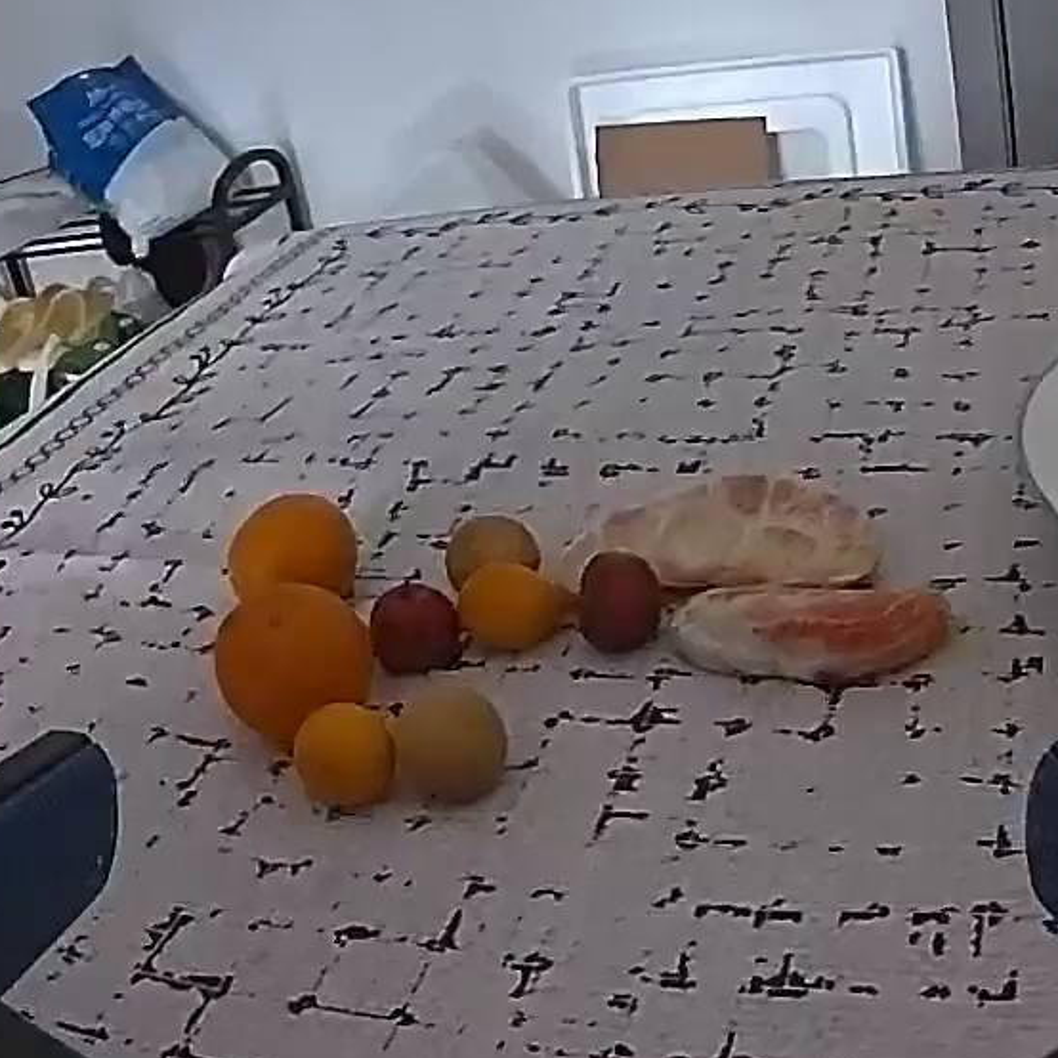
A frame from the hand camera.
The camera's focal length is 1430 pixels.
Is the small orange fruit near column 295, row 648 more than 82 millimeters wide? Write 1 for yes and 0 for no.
0
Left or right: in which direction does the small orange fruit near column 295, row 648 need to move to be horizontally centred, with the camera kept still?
right
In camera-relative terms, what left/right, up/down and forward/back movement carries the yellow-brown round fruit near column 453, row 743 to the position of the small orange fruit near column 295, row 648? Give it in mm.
41 left, 17 up and 25 forward
